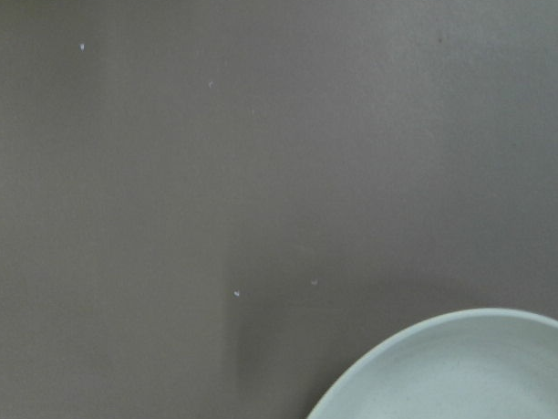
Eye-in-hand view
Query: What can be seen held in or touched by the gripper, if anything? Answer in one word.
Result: Nothing
Query: How far off is the surface at <499, 360> from whoever took this picture?
Result: 20.1 centimetres or so.
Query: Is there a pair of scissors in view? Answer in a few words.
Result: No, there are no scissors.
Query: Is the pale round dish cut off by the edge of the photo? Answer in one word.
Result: Yes
Query: Depth estimate for the surface at <75, 170>, please.
Result: Close to 18.7 centimetres.
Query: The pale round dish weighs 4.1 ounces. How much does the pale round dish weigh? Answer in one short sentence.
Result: The dish weighs 4.1 ounces.
Query: Please report the distance between the lens and the plate seen at <465, 378>.
Result: Roughly 20.0 centimetres.
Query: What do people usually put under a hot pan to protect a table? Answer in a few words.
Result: A trivet or heat-proof mat
